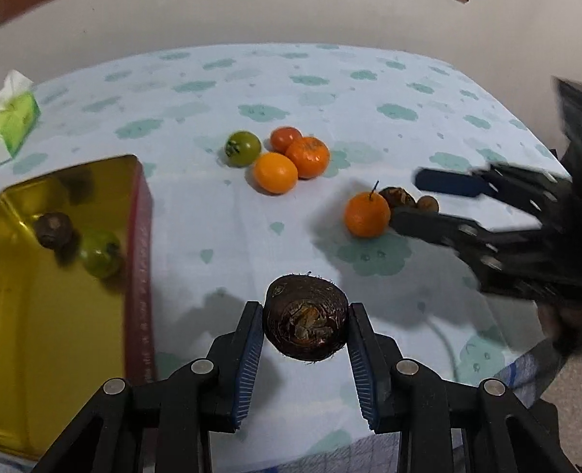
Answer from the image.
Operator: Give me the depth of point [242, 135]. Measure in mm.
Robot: About 280 millimetres.
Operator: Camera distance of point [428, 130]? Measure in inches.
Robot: 15.2 inches, roughly.
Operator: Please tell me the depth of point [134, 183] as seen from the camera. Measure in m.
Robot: 0.207 metres or so.
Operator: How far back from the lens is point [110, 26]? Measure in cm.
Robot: Depth: 56.5 centimetres.
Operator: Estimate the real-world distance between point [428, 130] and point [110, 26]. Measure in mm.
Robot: The distance is about 858 millimetres.
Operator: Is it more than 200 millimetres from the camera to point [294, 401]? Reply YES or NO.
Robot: NO.
